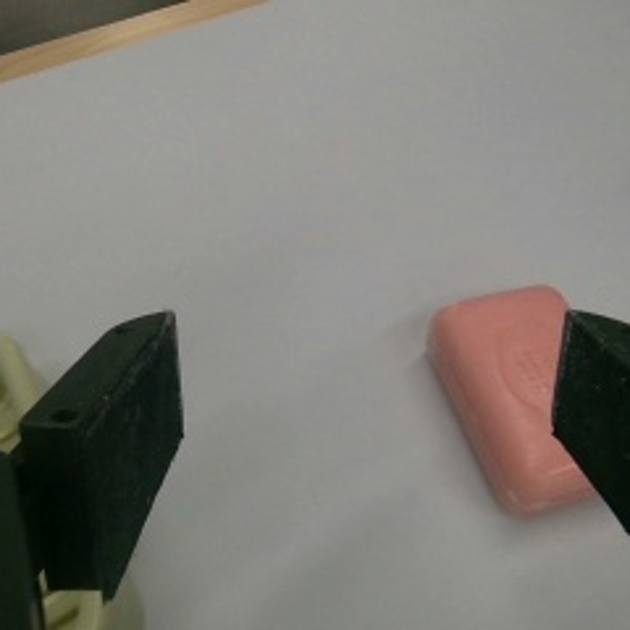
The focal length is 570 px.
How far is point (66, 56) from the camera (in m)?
0.389
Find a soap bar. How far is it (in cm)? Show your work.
Pixel: (492, 332)
Edge pixels: (492, 294), (523, 513)
Size in pixels = √((523 - 492)² + (513 - 294)²) = 221 px
Actual size ≈ 7.8 cm
Distance = focal length × actual size / size in pixels = 570 × 7.8 / 221 = 20.1 cm
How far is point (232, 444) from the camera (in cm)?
20.5
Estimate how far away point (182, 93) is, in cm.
33.8
